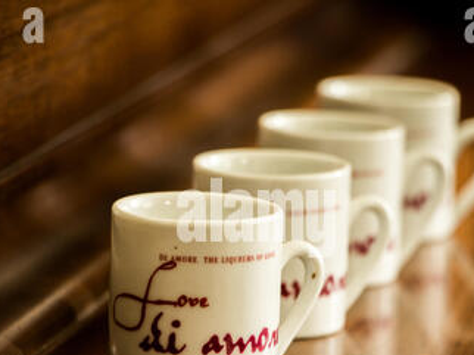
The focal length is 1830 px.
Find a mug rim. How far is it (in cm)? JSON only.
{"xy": [202, 221], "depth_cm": 61.6}
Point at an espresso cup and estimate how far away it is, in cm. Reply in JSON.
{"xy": [202, 293], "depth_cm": 62.3}
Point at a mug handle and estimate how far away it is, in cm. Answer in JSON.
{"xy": [305, 293], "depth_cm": 66.5}
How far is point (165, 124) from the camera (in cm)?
89.5
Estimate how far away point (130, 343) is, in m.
0.64
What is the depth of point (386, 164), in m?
0.78
